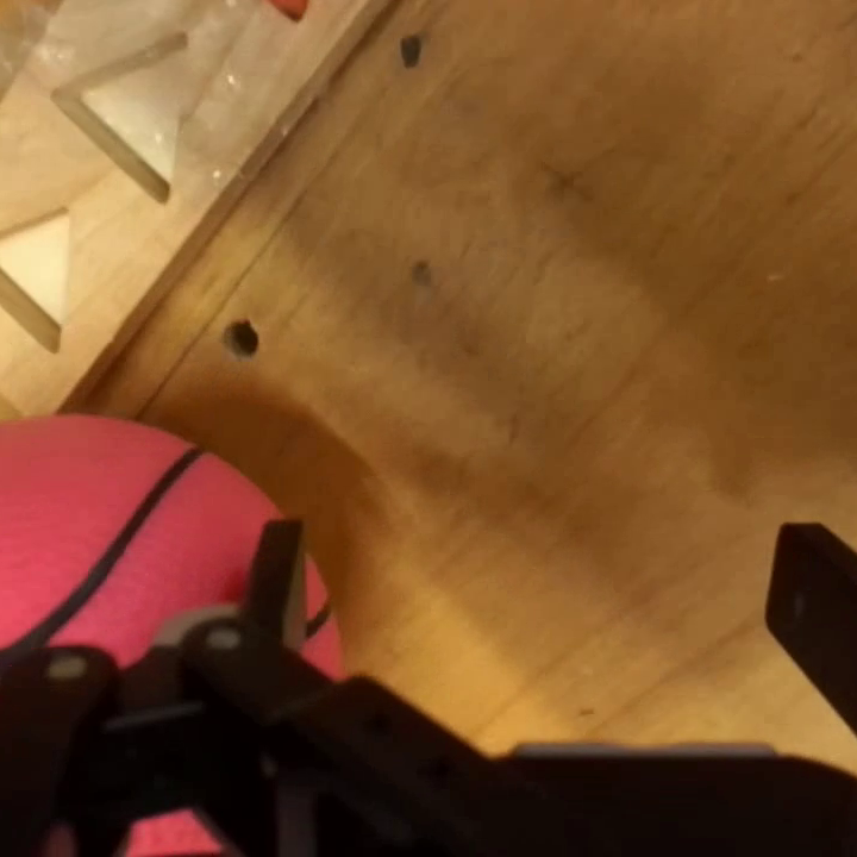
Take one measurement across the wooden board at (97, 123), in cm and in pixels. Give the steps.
Actual size ≈ 5.5 cm
Opposite edges: (24, 67), (217, 216)
Size in the image = √((217 - 24)² + (216 - 67)²) = 244 px
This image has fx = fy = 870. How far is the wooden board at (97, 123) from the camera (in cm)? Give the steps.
Distance = focal length × actual size / size in the image = 870 × 5.5 / 244 = 19.6 cm
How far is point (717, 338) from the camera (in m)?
0.185
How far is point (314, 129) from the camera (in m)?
0.196
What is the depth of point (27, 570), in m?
0.149
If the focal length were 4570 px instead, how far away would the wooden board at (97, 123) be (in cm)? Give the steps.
Distance = focal length × actual size / size in the image = 4570 × 5.5 / 244 = 103.0 cm
